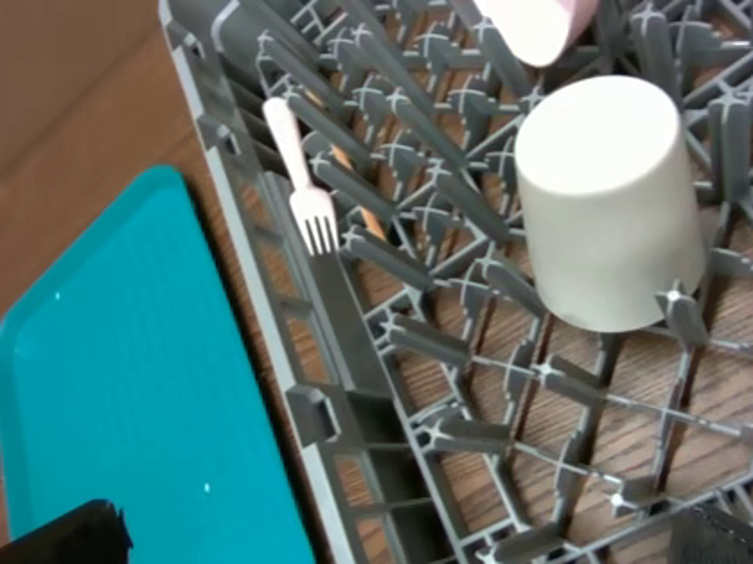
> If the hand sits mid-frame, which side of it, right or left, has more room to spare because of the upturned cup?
Left
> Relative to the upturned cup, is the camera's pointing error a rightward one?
No
